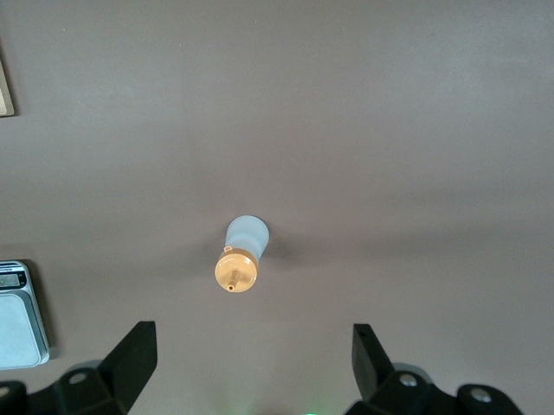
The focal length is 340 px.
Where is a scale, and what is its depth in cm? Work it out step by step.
Position in the image: (23, 343)
Edges: (24, 264), (24, 367)
Apparent span = 367 - 264 = 103 px
True span: about 18.9 cm
Distance from the camera = focal length * true span / apparent span = 340 * 18.9 / 103 = 62.4 cm
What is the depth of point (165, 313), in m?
0.61
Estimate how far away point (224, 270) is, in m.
0.42
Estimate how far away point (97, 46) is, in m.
0.50
